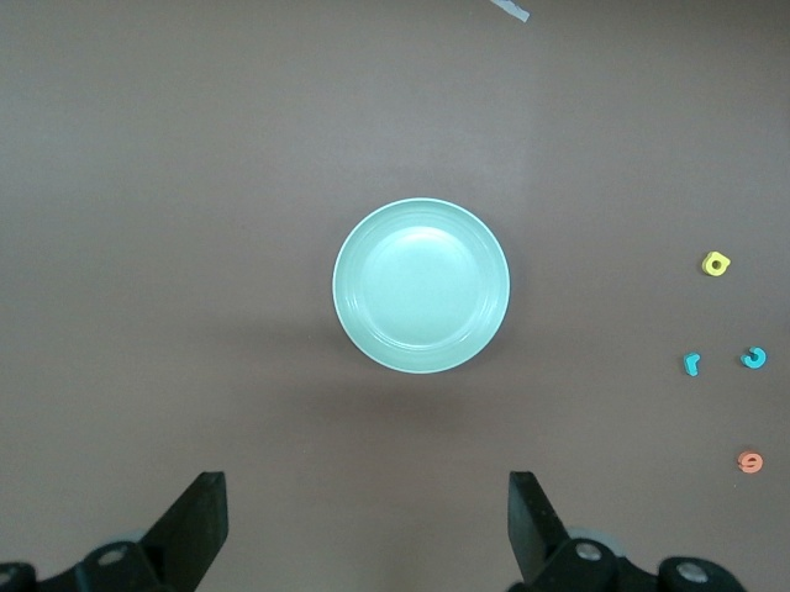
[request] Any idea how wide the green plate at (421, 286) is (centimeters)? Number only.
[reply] 19.8
